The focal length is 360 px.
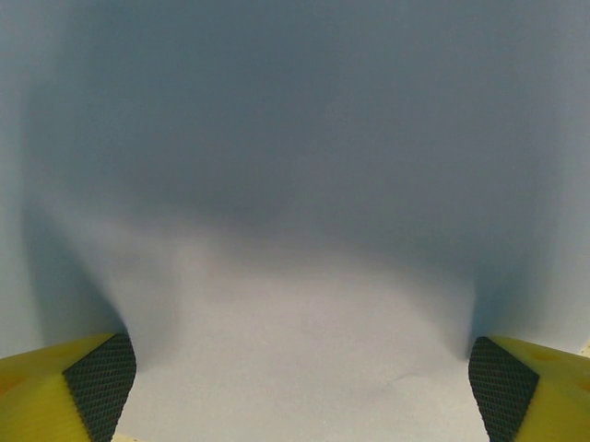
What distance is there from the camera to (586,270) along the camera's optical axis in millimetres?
90

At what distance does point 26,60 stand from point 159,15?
0.029 meters

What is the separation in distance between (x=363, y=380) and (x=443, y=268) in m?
0.038

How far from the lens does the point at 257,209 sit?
0.083 meters

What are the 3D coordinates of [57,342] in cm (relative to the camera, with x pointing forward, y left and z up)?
(9.2, 6.2, -3.2)

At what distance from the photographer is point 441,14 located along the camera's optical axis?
7.2 centimetres

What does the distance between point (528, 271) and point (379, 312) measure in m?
0.039

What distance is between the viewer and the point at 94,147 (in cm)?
7.8

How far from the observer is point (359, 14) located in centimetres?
7.2

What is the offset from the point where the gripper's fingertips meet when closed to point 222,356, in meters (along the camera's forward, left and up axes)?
(0.001, 0.020, -0.002)

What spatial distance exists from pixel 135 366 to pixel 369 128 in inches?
3.32

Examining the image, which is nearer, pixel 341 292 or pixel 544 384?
pixel 544 384

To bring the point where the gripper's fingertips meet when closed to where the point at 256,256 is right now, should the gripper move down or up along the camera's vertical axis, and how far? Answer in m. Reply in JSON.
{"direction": "up", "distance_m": 0.026}

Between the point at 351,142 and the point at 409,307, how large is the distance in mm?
45

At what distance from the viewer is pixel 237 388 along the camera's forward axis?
0.098 meters

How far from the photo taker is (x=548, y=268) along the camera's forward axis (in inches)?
3.51

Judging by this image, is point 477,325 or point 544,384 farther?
point 477,325

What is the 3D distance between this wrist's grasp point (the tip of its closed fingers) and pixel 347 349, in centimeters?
1.3

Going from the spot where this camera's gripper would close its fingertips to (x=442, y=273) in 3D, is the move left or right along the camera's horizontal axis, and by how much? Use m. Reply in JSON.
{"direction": "right", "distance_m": 0.035}

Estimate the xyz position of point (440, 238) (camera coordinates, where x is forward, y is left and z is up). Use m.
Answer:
(0.086, -0.035, -0.004)

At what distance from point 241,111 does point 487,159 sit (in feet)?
0.183

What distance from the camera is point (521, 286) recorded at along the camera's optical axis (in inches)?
3.55

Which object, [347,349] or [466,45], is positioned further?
[347,349]

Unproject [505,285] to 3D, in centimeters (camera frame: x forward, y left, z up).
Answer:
(9.0, -5.3, -1.7)

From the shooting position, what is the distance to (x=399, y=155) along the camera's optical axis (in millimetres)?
80
